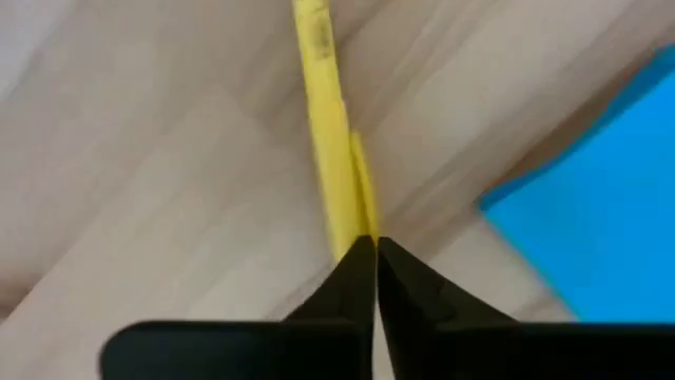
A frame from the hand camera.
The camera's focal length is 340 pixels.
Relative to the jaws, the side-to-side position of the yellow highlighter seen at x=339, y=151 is 0.4 inches left.
